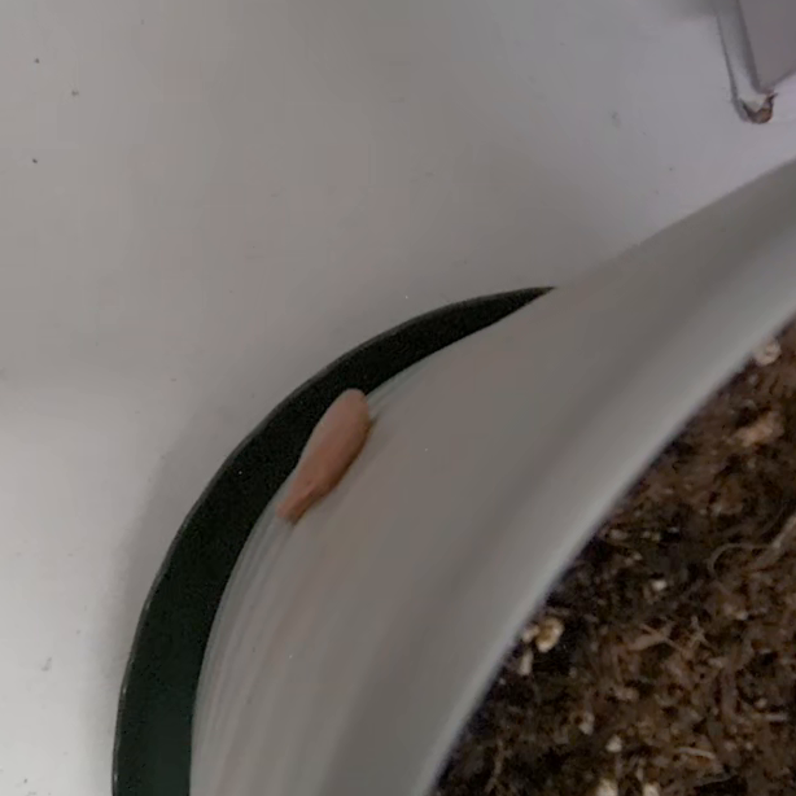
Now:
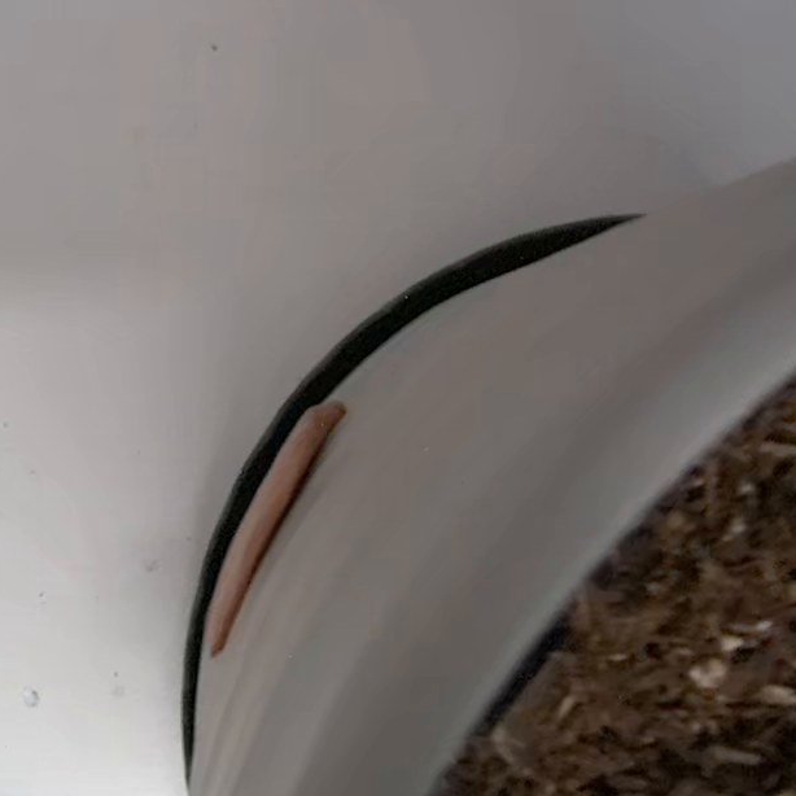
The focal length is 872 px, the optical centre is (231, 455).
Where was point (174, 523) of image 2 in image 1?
[62, 619]
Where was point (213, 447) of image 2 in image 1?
[90, 539]
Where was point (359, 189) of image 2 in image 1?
[194, 269]
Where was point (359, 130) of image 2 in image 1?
[185, 214]
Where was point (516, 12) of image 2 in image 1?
[315, 83]
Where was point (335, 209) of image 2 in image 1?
[173, 291]
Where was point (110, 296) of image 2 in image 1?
out of view
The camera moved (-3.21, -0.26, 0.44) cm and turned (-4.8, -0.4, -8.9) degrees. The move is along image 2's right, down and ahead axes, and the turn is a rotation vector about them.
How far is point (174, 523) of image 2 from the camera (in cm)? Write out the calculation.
Same point in image 1: (62, 619)
Lens distortion: small, but non-square pixels can throw off triangulation
Estimated depth ≈ 22.6 cm
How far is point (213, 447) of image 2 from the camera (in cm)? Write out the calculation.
Same point in image 1: (90, 539)
Lens distortion: small
Corrected for the turn = (90, 539) rotated by (4.8, 0.4, 8.9) degrees = (91, 444)
Parallax in x = 91 − 213 = -122 px
Pixels from centre = 91 − 231 = -140 px
Depth = (focal length × move right − pixels from centre × move ahead) ÷ parallax = (872 × (-3.21) − (-140) × 0.44) ÷ (-122) = (-2799.12 − (-61.6)) ÷ (-122) = -2737.52 ÷ (-122) = 22.4 cm
